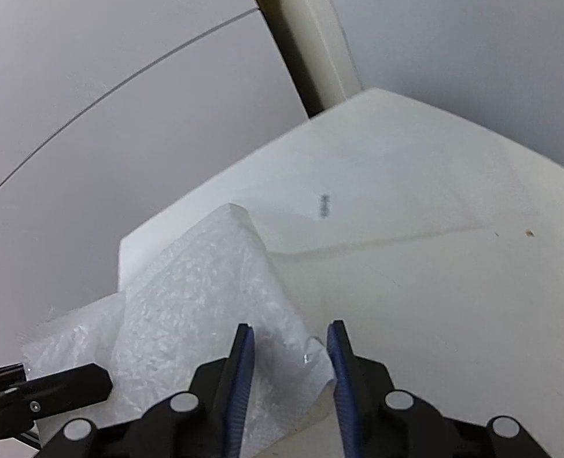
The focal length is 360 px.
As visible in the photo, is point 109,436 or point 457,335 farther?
point 457,335

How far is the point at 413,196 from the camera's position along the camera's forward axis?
0.223 metres

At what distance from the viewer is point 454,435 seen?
0.064m

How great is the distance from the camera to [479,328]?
14.1cm

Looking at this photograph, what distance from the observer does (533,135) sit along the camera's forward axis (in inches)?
10.44

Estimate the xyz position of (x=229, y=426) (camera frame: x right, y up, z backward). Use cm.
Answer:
(-1.2, -4.4, -7.1)

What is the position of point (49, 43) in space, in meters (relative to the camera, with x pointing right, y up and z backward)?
(-0.277, 0.228, -0.315)

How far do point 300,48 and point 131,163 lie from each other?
11.22 inches

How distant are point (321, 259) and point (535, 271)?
12.7 cm

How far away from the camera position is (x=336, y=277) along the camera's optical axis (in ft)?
0.664

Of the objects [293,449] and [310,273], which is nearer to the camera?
[293,449]

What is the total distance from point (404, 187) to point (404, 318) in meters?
0.105

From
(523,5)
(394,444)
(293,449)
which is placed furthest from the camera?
(523,5)

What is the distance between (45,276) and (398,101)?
525 mm

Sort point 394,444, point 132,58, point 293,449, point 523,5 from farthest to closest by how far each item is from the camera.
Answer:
point 132,58, point 523,5, point 293,449, point 394,444

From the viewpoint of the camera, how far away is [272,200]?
288 mm

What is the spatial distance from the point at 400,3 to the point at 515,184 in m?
0.240

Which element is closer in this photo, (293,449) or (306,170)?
(293,449)

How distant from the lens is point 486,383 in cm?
12.1

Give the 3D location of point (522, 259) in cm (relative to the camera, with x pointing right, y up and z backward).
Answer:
(12.6, -1.4, -15.5)

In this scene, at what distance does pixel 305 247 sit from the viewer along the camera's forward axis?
232 mm

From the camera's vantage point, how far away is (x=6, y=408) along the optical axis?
4.17 inches

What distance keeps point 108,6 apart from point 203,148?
23.7cm
